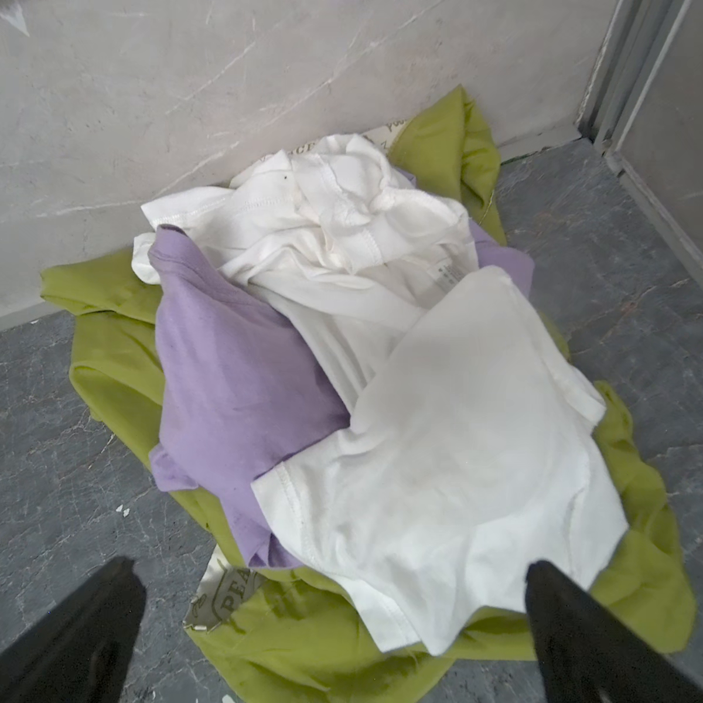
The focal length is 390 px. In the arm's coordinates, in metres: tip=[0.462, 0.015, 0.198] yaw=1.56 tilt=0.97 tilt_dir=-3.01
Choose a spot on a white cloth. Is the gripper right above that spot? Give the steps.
White cloth: at (459, 487)
Spot straight below the gripper: (377, 574)
Offset right in the image: about 0.044 m
Offset up in the image: about 0.036 m
Image right, in the arm's axes = (cos(yaw), sin(yaw)) = (cos(1.56), sin(1.56)) = (0.011, 1.000)
Image up, in the arm's axes = (-sin(yaw), cos(yaw)) = (-1.000, 0.011)
Move = offset right * image right + offset up * image up = 0.044 * (0.011, 1.000) + 0.036 * (-1.000, 0.011) = (-0.036, 0.044) m
Goal = tip + move = (0.462, 0.015) + (-0.036, 0.044) = (0.426, 0.059) m
Length of the move = sqrt((-0.036)^2 + 0.044^2) = 0.057 m
Lined up (within 0.02 m)? 0.057 >= 0.02, so no
